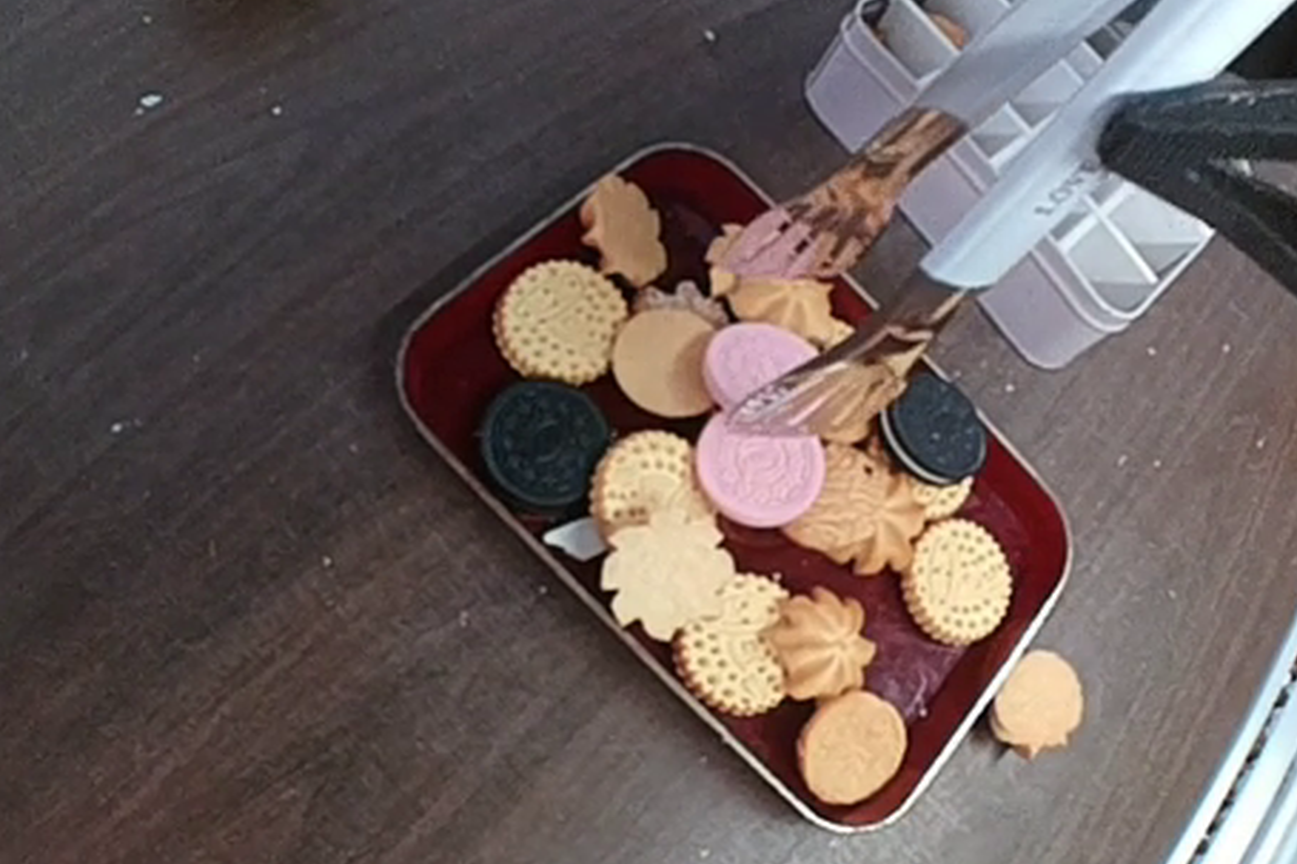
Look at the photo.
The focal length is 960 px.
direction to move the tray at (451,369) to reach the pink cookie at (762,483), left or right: right
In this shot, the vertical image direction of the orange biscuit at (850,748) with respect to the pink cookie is down.
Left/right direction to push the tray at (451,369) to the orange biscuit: right.
